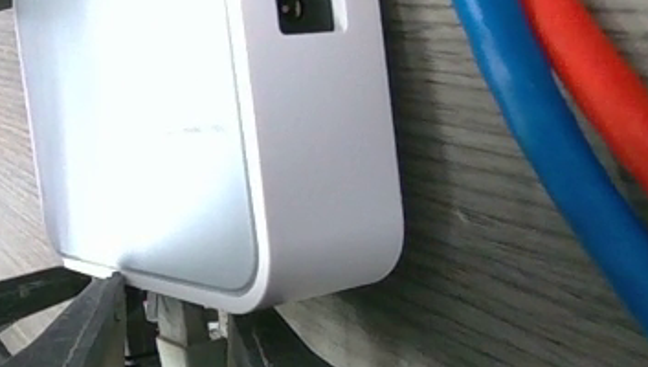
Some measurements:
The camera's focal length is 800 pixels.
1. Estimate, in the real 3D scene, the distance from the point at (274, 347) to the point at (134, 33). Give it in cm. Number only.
5.4
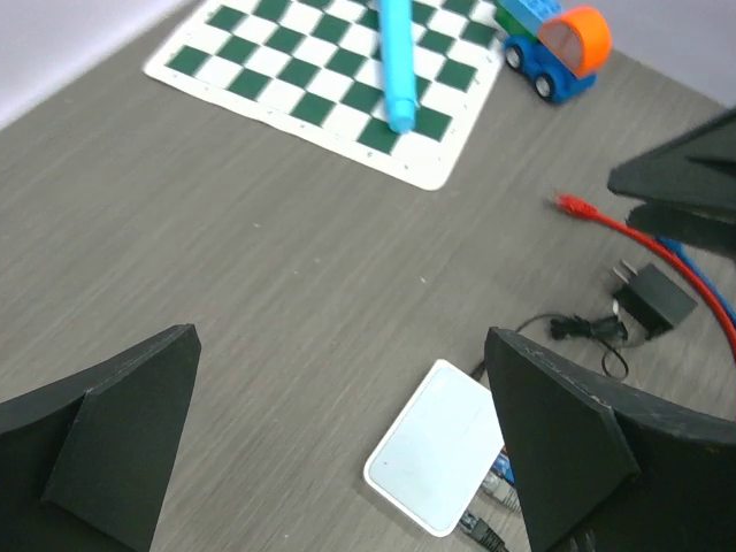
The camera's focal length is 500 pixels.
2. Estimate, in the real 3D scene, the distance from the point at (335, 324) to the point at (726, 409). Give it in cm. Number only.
31.1
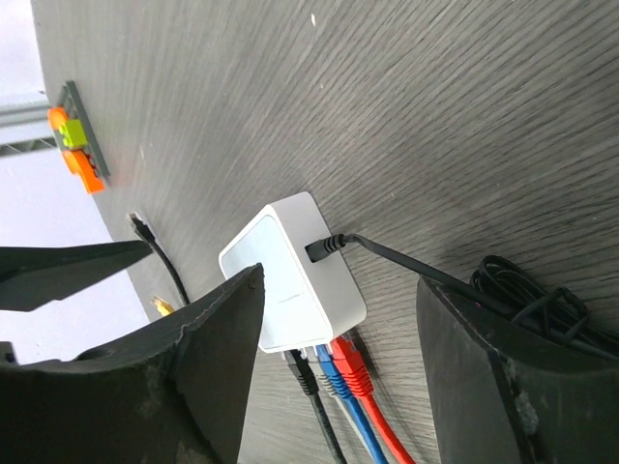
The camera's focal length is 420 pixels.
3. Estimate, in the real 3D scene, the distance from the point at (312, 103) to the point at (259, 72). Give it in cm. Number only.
4.2
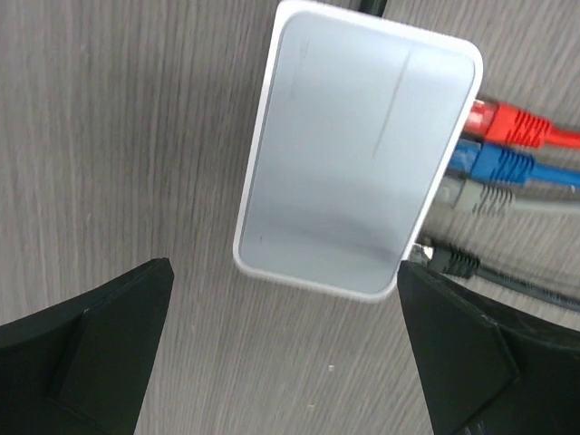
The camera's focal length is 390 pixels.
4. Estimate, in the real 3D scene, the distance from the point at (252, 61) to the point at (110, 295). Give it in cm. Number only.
9.8
